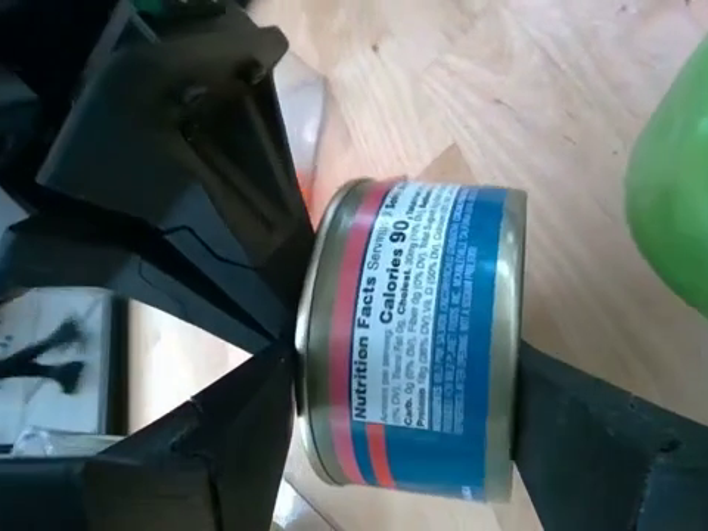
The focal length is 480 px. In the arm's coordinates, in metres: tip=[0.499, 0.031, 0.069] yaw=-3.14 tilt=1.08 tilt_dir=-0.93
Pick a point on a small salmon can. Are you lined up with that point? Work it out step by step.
Small salmon can: pixel (416, 338)
Where the gripper would land, going straight down: (542, 393)
Offset right in the picture ≈ 0.017 m (measured parallel to the ground, though from here the point appears left of the landing spot)
Offset up in the picture ≈ -0.003 m
Picture right, in the arm's axes = (cos(yaw), sin(yaw)) = (cos(-3.14), sin(-3.14)) = (-1.000, -0.002)
Picture up, in the arm's axes = (-sin(yaw), cos(yaw)) = (0.002, -1.000)
Move = offset right × picture right + offset up × picture up = 0.017 × (-1.000, -0.002) + (-0.003) × (0.002, -1.000) = (-0.017, 0.003) m
Target = tip + move = (0.499, 0.031) + (-0.017, 0.003) = (0.482, 0.034) m
Distance to move = √((-0.017)² + 0.003²) = 0.017 m
Lined up (within 0.02 m)? 0.017 < 0.02, so yes
